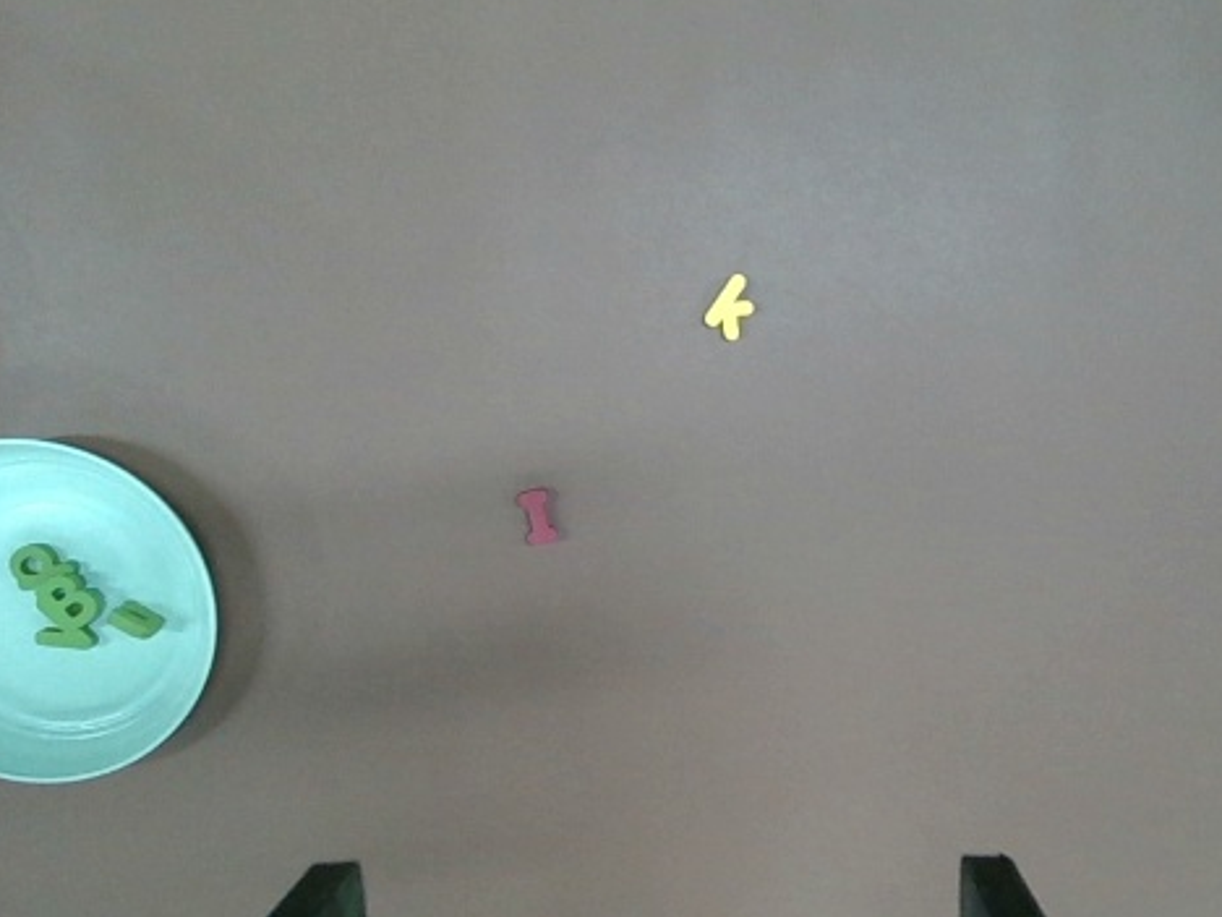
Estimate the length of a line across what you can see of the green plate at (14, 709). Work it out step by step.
True size ≈ 19.6 cm
Opposite edges: (53, 445), (53, 782)
Apparent size = 782 − 445 = 337 px
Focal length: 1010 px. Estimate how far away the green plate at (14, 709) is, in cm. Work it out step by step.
Distance = focal length × true size / apparent size = 1010 × 19.6 / 337 = 58.7 cm
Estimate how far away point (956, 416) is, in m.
0.603
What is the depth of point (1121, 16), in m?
0.571
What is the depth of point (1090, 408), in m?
0.608
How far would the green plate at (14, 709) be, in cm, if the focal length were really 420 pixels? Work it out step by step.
Distance = focal length × true size / apparent size = 420 × 19.6 / 337 = 24.4 cm
